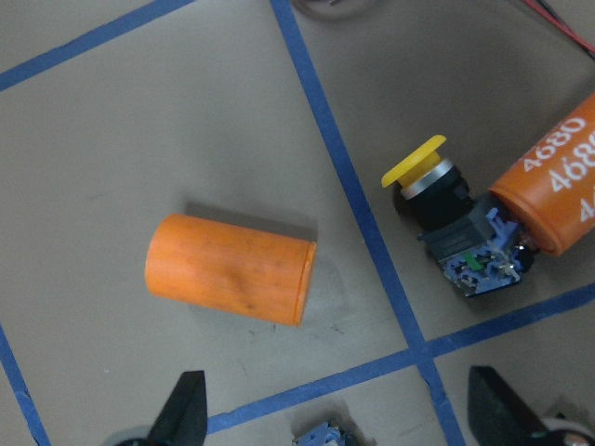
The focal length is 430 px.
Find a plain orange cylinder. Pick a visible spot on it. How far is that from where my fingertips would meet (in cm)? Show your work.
Where the fingertips would meet: pixel (333, 379), depth ≈ 16.0 cm
Plain orange cylinder: pixel (251, 273), depth ≈ 21.0 cm
Ahead = object depth − fingertip depth = 21.0 − 16.0 = 5.0 cm
Right of the fingertips ≈ -3.6 cm
Down from the fingertips ≈ -3.4 cm
Total distance = √(ahead² + right² + down²) = √(5.0² + (-3.6)² + (-3.4)²) = 7.0 cm
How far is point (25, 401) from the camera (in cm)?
27.1
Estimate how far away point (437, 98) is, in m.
0.240
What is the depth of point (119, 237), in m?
0.261
